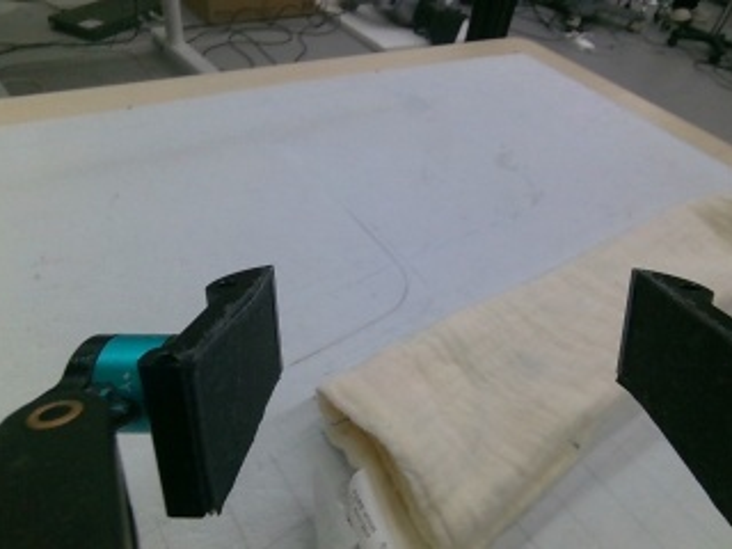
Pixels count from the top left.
Question: Looking at this photo, is the surface at column 492, row 126 farther from the camera than the surface at column 586, row 62?
1) Yes
2) No
Answer: 2) No

Question: Give the 3D distance separating the surface at column 582, row 200 and the surface at column 325, row 289.
1) 7.7 inches
2) 11.7 inches
Answer: 1) 7.7 inches

Question: For this image, determine the depth of the surface at column 573, row 502.
1) 15.2 inches
2) 33.1 inches
3) 7.0 inches
4) 72.0 inches
Answer: 3) 7.0 inches

Question: I need to know which is nearer the camera, the surface at column 325, row 289 or the surface at column 483, row 518.
1) the surface at column 325, row 289
2) the surface at column 483, row 518
Answer: 2) the surface at column 483, row 518

